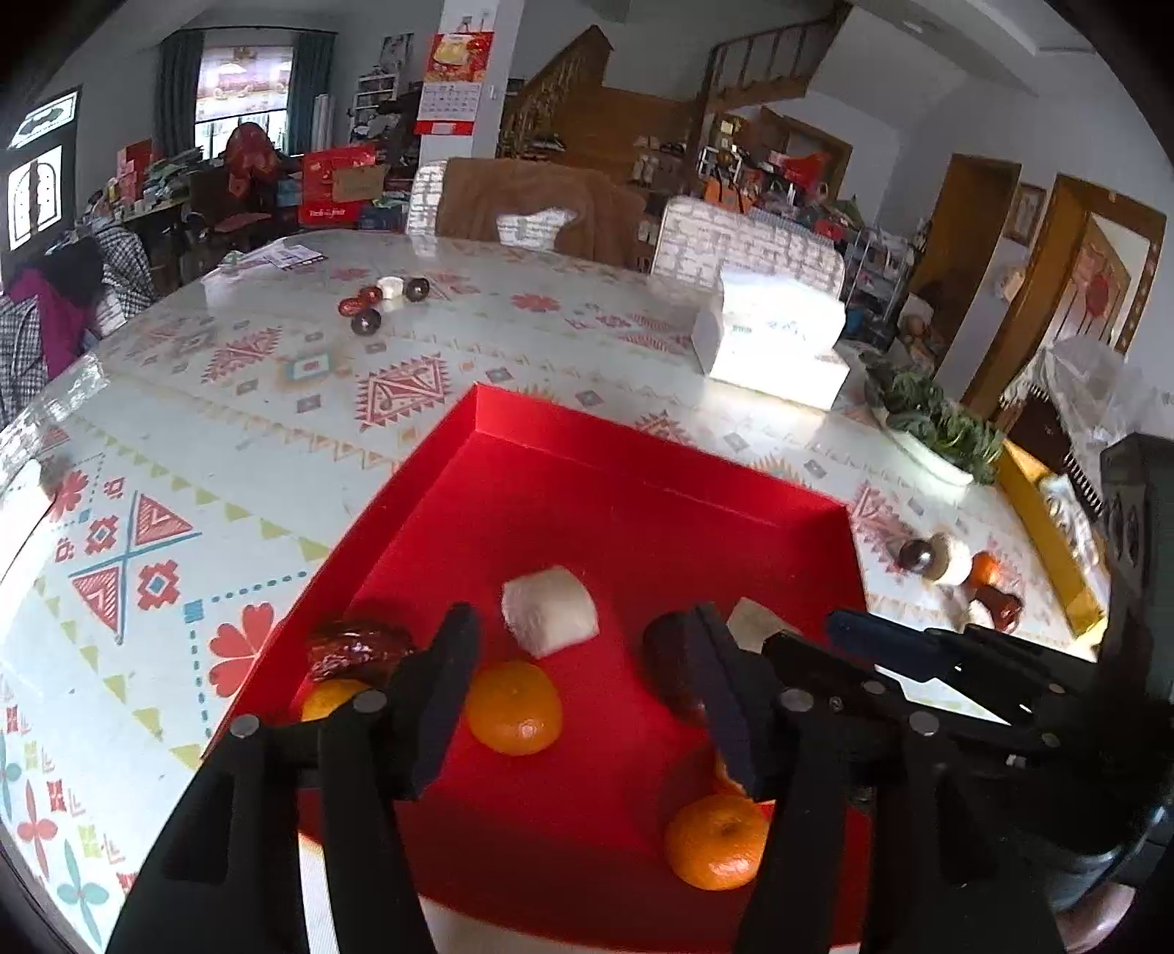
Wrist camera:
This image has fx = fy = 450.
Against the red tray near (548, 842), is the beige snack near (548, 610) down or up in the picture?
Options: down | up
up
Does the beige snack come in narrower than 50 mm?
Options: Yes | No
Yes
